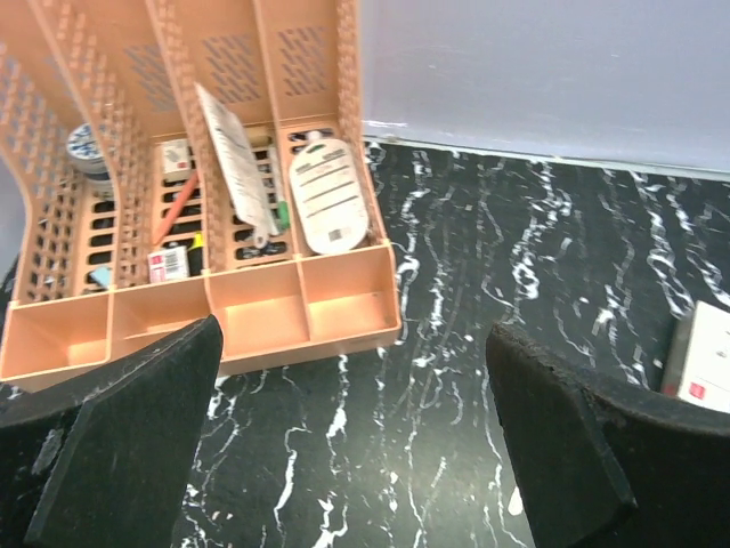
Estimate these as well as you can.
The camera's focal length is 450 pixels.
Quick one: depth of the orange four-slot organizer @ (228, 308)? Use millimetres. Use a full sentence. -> The z-distance from the camera to the orange four-slot organizer @ (228, 308) is 429 mm.
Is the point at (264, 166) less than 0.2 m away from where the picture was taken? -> No.
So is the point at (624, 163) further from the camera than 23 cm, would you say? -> Yes.
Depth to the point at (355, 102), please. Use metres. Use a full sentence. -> The point at (355, 102) lies at roughly 0.435 m from the camera.
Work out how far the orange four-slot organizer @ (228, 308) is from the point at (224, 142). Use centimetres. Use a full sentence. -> In the real scene, the orange four-slot organizer @ (228, 308) and the point at (224, 142) are separated by 17.7 cm, point to point.
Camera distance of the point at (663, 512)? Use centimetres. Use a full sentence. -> From the lens, the point at (663, 512) is about 6.5 cm away.
